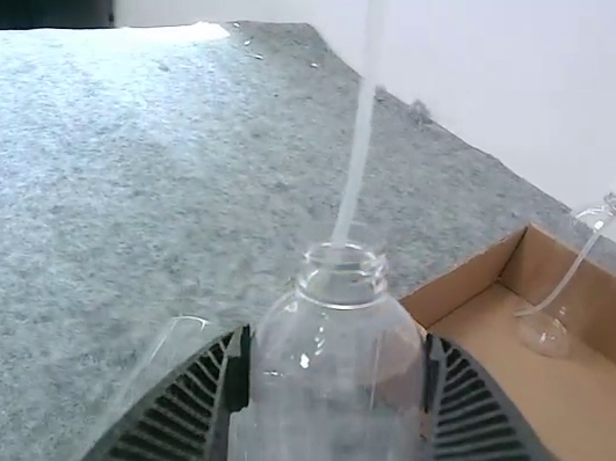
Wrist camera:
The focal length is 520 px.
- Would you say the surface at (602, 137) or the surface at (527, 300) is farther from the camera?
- the surface at (602, 137)
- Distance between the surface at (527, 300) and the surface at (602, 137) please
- 20.1 centimetres
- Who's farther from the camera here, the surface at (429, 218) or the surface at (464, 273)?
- the surface at (429, 218)
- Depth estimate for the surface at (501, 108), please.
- 52.3 centimetres
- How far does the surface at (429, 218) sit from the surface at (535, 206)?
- 12.4 centimetres
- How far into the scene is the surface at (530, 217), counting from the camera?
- 46.2 centimetres
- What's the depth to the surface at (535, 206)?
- 47.8 centimetres
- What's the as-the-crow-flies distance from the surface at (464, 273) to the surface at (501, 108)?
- 27.9 centimetres
